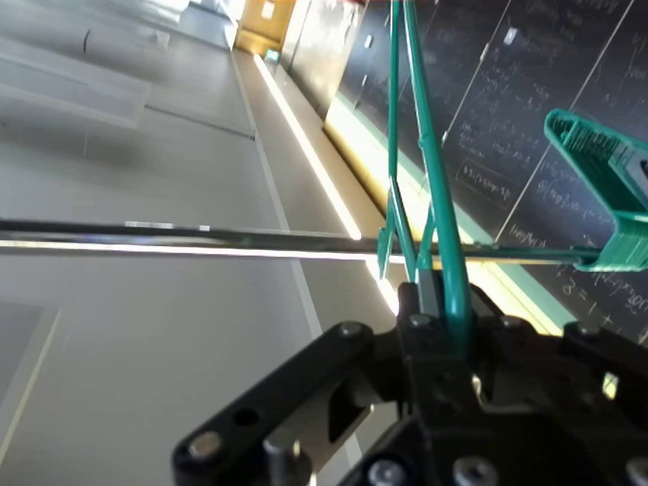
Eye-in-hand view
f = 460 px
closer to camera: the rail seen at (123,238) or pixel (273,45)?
the rail seen at (123,238)

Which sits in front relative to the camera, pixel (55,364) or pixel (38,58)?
pixel (55,364)

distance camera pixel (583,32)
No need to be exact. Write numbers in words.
two hundred forty-six centimetres

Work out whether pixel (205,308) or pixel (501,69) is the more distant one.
pixel (501,69)

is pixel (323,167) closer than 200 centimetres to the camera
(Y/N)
N

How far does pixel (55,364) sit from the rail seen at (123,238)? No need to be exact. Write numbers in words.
one hundred eighty-two centimetres

